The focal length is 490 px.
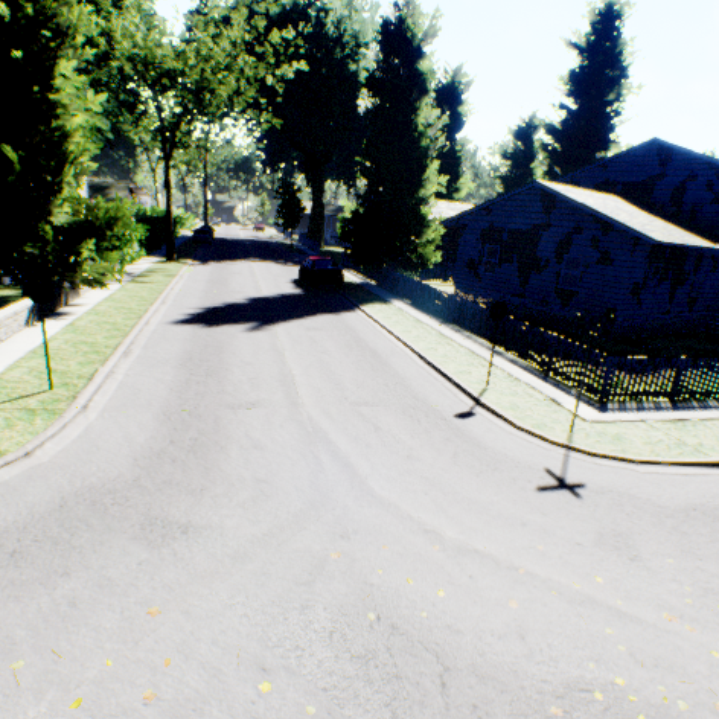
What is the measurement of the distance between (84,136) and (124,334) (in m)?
8.55

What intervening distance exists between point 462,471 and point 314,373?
5956 millimetres

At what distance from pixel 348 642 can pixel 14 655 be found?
10.0ft

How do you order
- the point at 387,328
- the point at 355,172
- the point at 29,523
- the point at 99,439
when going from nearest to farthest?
the point at 29,523
the point at 99,439
the point at 387,328
the point at 355,172

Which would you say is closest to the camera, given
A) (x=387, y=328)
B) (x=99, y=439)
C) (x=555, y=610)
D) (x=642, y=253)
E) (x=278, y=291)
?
(x=555, y=610)

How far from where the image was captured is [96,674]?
14.3 feet

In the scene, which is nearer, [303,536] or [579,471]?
[303,536]

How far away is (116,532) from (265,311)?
15.6 m

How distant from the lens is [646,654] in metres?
4.85

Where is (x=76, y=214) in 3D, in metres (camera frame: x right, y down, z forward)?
(-10.13, -5.19, 18.44)

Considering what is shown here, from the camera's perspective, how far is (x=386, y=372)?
1405 cm

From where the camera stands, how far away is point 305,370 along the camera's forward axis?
13.6 m

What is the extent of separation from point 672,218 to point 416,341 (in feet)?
62.9

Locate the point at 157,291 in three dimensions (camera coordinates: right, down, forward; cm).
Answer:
(-924, -307, 2319)

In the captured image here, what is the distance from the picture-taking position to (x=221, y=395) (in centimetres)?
1129

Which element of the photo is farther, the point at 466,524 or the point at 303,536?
the point at 466,524

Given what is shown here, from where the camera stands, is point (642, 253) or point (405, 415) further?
point (642, 253)

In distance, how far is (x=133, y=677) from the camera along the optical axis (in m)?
4.34

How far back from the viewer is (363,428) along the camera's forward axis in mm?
10014

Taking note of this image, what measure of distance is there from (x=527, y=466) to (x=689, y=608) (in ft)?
11.7

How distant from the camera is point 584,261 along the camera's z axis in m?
22.1

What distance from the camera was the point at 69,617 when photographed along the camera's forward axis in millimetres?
4944

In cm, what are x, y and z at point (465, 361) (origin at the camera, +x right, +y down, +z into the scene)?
(342, 10, 1550)
